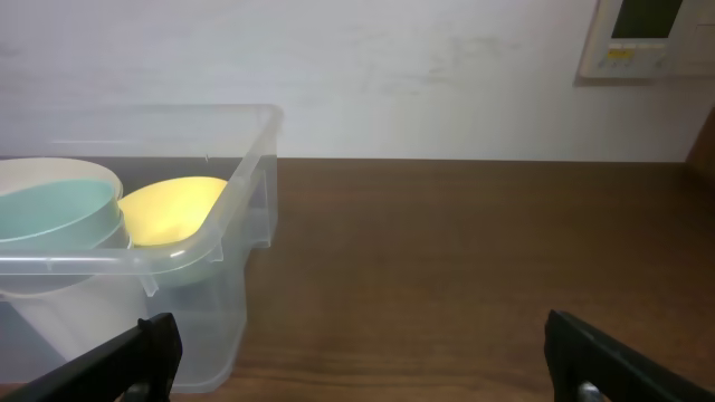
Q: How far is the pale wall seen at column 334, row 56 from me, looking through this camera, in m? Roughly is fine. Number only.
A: 0.54
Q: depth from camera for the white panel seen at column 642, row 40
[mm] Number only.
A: 510
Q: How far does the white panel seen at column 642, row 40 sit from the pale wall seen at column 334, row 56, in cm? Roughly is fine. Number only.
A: 44
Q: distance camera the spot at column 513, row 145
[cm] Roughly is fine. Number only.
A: 60
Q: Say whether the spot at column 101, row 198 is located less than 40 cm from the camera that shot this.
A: yes
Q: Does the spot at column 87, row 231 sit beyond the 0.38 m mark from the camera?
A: no
